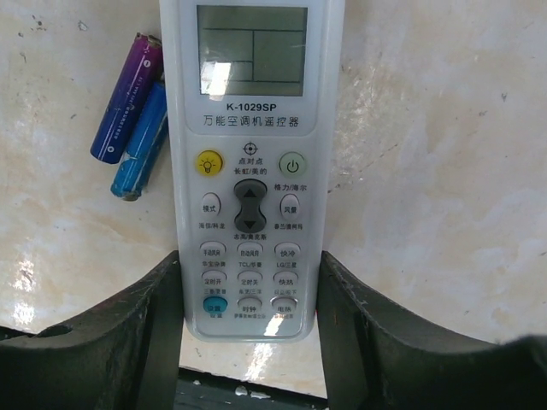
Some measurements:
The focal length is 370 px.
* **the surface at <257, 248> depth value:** 12.3 cm
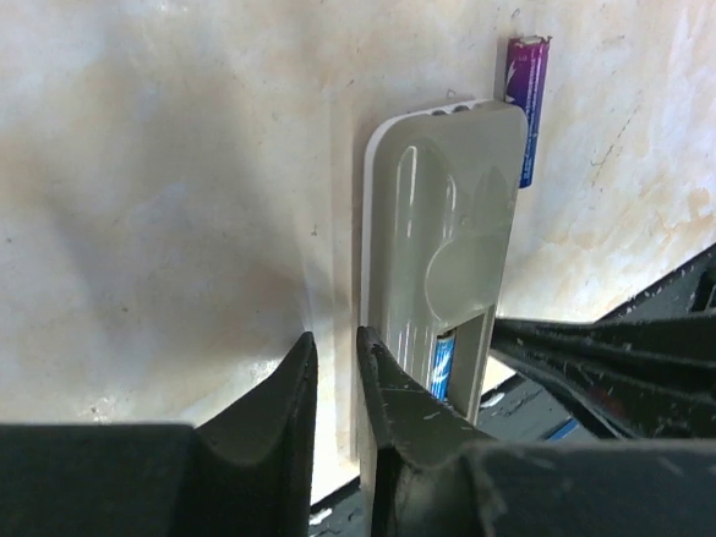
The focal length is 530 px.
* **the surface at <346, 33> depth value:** 11.7 cm
